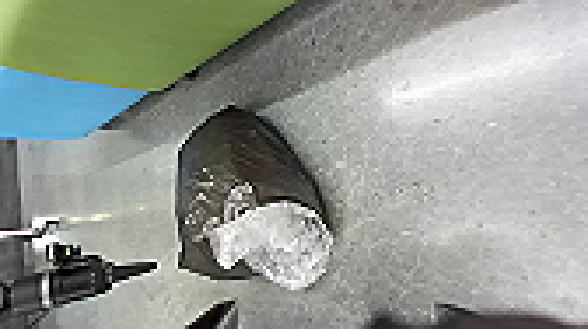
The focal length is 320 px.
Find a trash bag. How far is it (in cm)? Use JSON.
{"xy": [253, 215], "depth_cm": 51.3}
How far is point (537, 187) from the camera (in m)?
0.428
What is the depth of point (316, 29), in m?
0.639
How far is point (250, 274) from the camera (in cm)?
66.6
